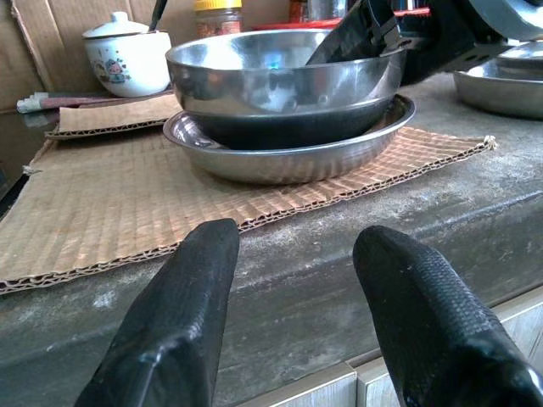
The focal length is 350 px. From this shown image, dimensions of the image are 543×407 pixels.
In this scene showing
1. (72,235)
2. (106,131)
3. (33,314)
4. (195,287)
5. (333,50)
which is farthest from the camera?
(106,131)

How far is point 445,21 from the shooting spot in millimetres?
170

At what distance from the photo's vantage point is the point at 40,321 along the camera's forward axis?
0.430 feet

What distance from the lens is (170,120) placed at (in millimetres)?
226

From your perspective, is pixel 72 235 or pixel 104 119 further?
pixel 104 119

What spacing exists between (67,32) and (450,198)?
0.59 m

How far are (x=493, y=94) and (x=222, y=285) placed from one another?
301mm

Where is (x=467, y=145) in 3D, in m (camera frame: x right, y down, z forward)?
(0.116, -0.036, 0.207)

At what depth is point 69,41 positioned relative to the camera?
0.53 meters

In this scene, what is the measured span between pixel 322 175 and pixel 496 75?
250 mm

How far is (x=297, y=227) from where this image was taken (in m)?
0.17

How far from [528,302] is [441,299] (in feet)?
0.72

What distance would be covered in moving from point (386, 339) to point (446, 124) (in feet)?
0.84

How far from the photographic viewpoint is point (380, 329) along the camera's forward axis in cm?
8.5

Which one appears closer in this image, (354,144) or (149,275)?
(149,275)

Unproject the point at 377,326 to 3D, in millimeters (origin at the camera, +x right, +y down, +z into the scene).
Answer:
(26, 30, 86)

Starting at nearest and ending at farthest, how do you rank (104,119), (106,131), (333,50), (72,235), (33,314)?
1. (33,314)
2. (72,235)
3. (333,50)
4. (106,131)
5. (104,119)

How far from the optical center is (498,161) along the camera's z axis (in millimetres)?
214

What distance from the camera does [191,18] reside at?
572mm

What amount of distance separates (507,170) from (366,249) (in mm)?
159

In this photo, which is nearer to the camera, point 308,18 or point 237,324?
point 237,324

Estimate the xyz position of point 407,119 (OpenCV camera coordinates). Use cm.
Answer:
(7.0, -4.5, 18.3)

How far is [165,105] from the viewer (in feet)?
1.27
